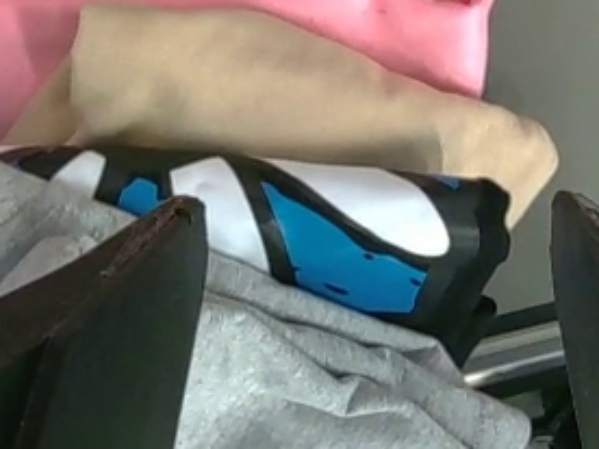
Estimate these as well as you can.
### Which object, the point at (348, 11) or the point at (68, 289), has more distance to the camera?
The point at (348, 11).

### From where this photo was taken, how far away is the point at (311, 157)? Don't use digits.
Twenty-six centimetres.

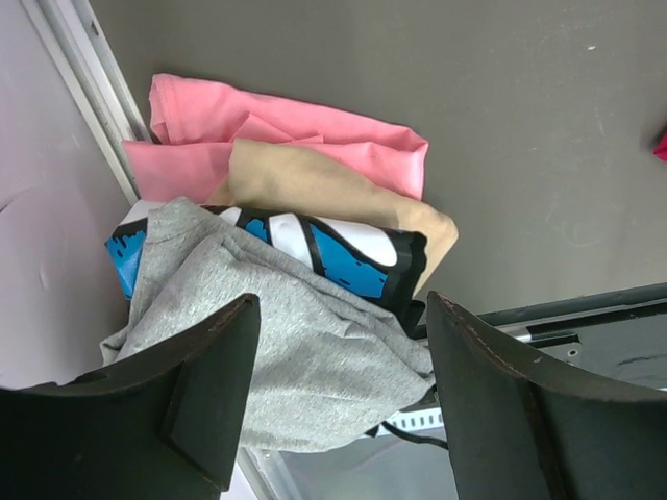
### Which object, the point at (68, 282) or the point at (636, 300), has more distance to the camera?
The point at (636, 300).

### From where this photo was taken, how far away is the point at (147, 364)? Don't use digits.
Eight centimetres.

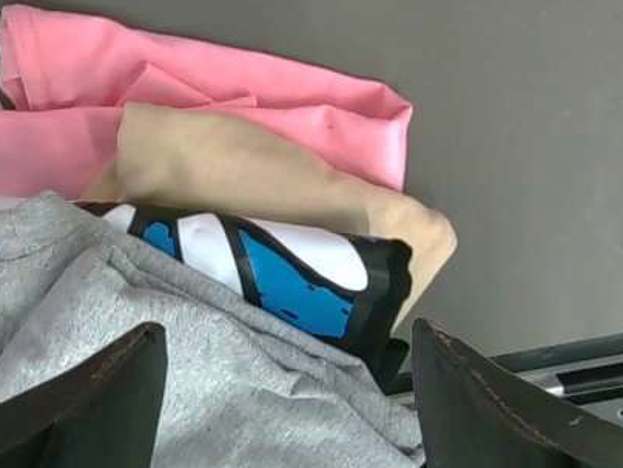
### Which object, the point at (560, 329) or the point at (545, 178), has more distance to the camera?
The point at (560, 329).

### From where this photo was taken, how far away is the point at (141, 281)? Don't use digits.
Twenty-three centimetres.

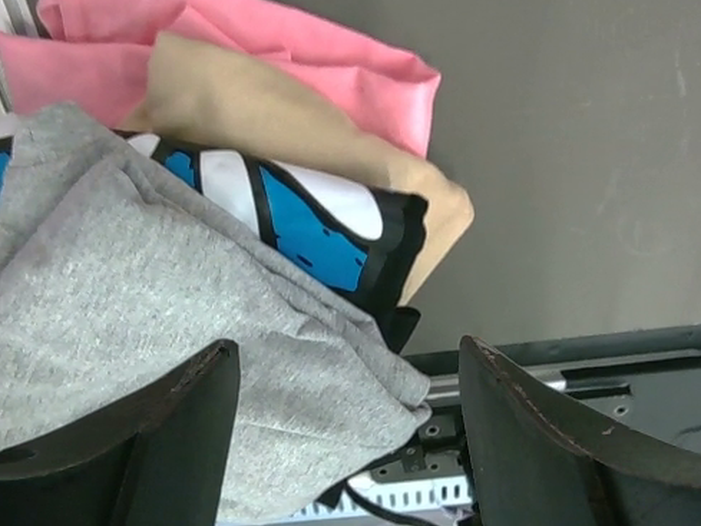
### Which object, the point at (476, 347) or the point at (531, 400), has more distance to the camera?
The point at (476, 347).

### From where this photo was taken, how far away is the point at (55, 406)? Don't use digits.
Twenty-four centimetres.

